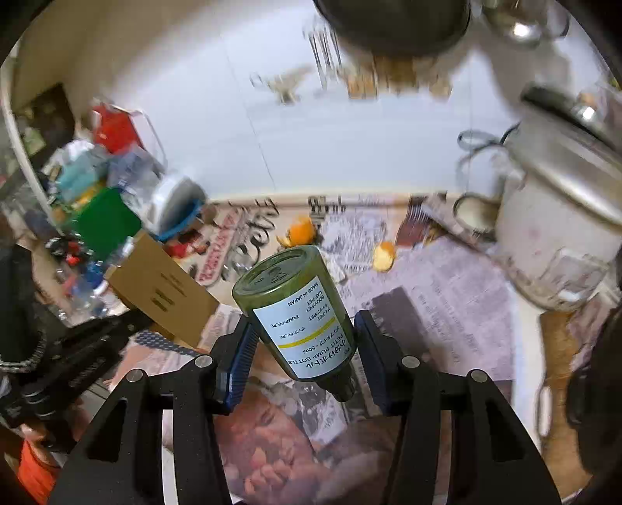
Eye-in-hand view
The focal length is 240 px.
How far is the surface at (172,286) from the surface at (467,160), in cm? 49.5 cm
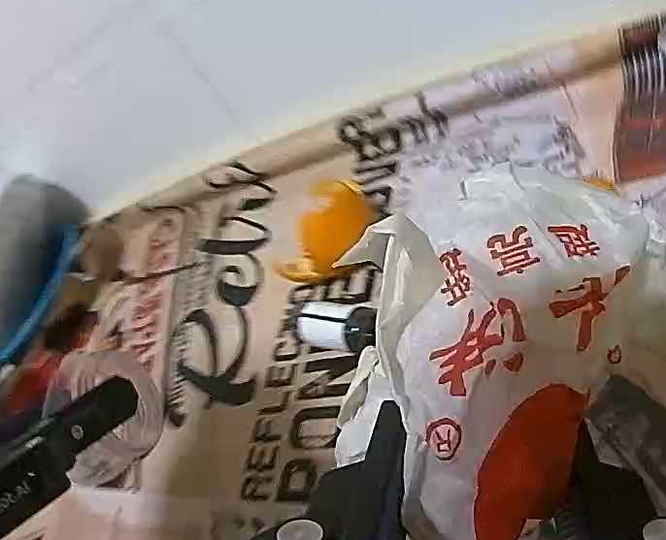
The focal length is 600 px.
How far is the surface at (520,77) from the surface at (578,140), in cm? 6.8 cm
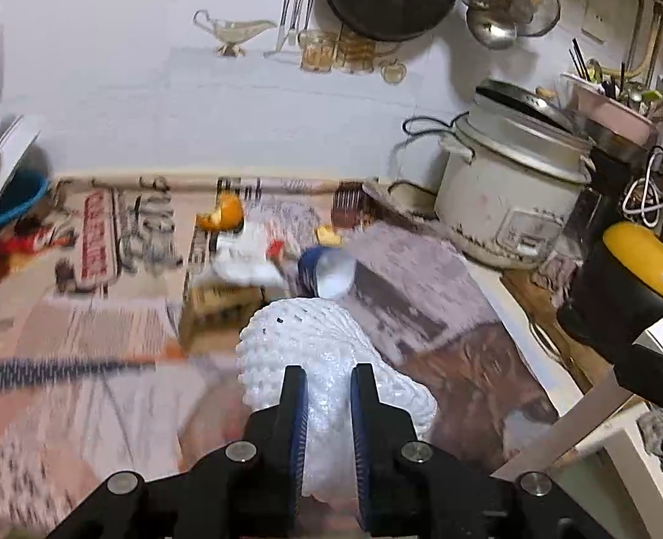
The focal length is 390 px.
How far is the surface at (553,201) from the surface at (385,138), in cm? 33.0 cm
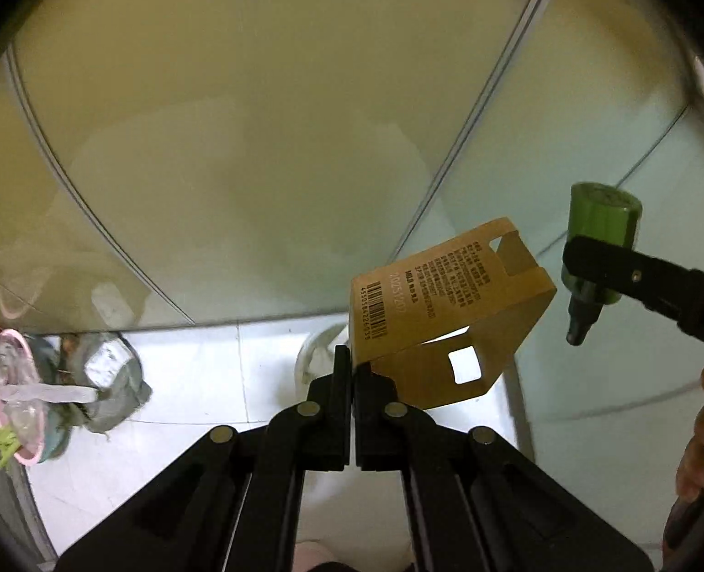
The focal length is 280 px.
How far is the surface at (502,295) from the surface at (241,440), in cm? 9.9 cm
